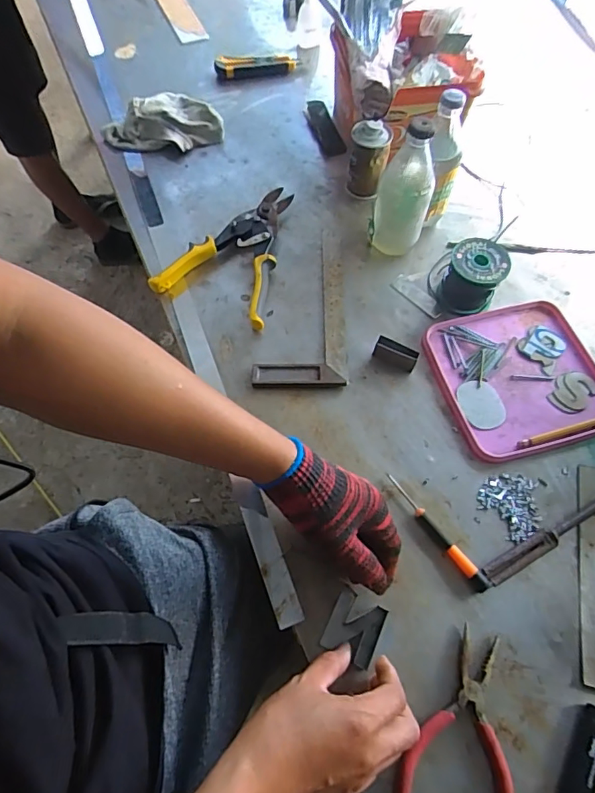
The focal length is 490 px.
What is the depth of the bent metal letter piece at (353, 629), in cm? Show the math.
Edges: (381, 606), (355, 668)
True span parallel to the image plane: about 6.3 cm
Span in the image = sqrt((381 - 355)^2 + (668 - 606)^2) = 67 px
Distance from the camera = focal length * true span / span in the image = 490 * 6.3 / 67 = 46.1 cm
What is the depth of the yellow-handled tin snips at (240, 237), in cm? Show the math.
Edges: (294, 193), (248, 314)
True span parallel to the image plane: about 17.5 cm
Span in the image = sqrt((294 - 248)^2 + (314 - 193)^2) = 129 px
Distance from the camera = focal length * true span / span in the image = 490 * 17.5 / 129 = 66.5 cm
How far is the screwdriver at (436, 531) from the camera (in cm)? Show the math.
Edges: (386, 474), (486, 589)
True span parallel to the image plane: about 15.5 cm
Span in the image = sqrt((486 - 386)^2 + (589 - 474)^2) = 152 px
Distance from the camera = focal length * true span / span in the image = 490 * 15.5 / 152 = 50.0 cm
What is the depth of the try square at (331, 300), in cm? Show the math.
Edges: (325, 231), (324, 388)
True span parallel to the image plane: about 20.3 cm
Span in the image = sqrt((325 - 324)^2 + (388 - 231)^2) = 157 px
Distance from the camera = focal length * true span / span in the image = 490 * 20.3 / 157 = 63.4 cm
